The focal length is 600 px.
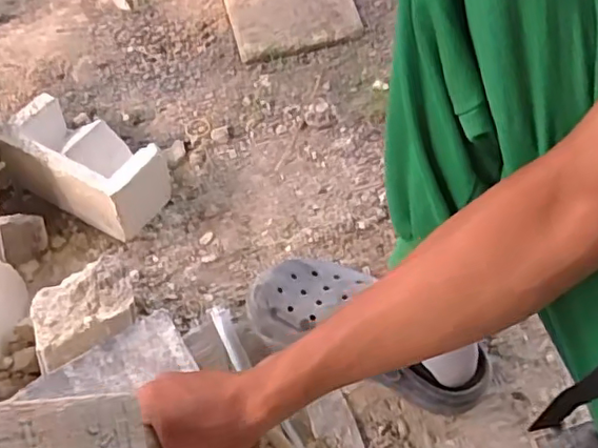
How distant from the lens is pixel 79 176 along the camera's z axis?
72.3 cm

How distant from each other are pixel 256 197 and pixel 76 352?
1.037 ft

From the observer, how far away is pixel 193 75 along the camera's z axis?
3.146ft

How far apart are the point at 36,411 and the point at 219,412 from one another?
4.81 inches

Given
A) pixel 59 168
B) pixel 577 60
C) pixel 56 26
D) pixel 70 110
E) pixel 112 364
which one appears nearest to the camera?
pixel 577 60

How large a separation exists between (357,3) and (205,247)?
486 millimetres

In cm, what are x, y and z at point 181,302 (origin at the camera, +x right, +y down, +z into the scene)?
(-14.3, 9.6, 73.5)

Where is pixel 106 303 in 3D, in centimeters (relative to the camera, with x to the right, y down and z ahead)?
(-20.4, 8.4, 63.6)

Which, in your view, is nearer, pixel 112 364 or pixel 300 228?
pixel 112 364

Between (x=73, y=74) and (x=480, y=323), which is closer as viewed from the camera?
(x=480, y=323)

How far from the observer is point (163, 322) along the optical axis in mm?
640

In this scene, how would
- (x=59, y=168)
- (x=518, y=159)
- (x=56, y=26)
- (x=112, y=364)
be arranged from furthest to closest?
(x=56, y=26)
(x=59, y=168)
(x=112, y=364)
(x=518, y=159)

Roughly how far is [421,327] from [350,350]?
49 millimetres

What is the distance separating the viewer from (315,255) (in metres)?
0.767

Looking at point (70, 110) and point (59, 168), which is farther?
point (70, 110)

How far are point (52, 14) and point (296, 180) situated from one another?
2.013 feet

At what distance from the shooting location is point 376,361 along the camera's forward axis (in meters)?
0.397

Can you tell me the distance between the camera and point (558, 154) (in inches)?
14.13

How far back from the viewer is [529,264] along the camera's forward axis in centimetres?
36.9

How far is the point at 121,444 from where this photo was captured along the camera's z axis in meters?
0.353

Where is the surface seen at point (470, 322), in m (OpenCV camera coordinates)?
(0.107, 0.062, 0.382)

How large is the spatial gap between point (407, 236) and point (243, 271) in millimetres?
285

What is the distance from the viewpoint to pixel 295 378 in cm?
40.1
